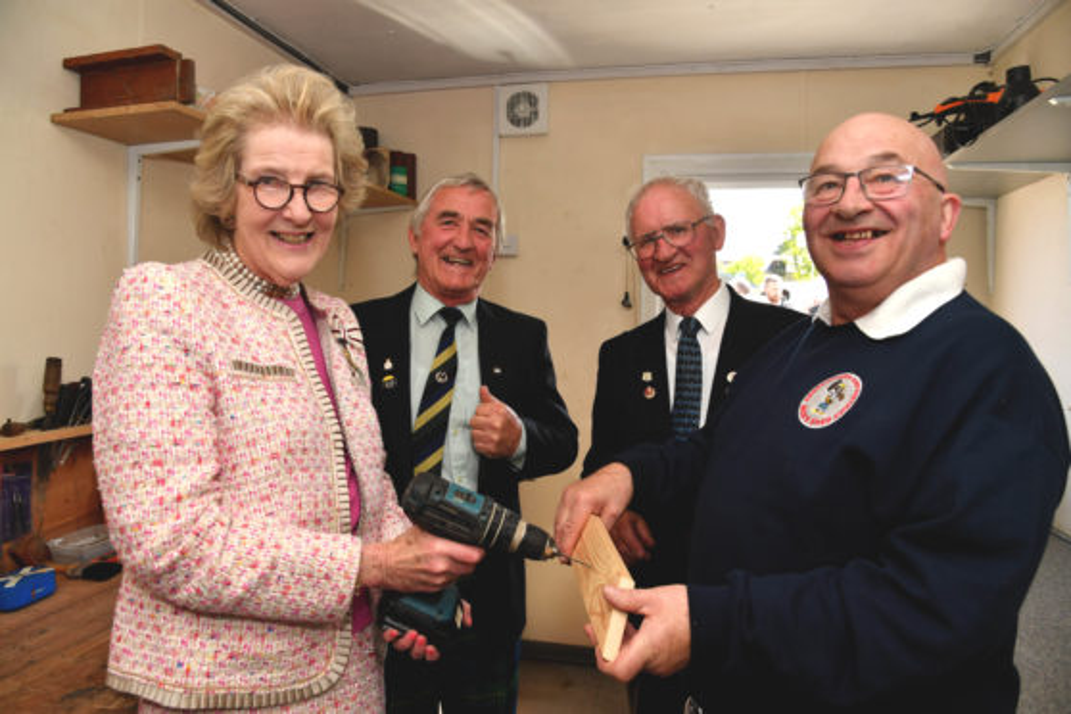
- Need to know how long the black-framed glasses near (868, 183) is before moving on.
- 16.3cm
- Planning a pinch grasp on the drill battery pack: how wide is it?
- 6.3cm
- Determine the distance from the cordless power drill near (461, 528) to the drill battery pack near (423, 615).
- 16.1cm
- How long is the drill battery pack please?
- 10.5cm
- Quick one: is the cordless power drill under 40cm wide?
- Yes
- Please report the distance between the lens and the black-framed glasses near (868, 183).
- 94.1cm
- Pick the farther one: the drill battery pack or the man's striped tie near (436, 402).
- The man's striped tie
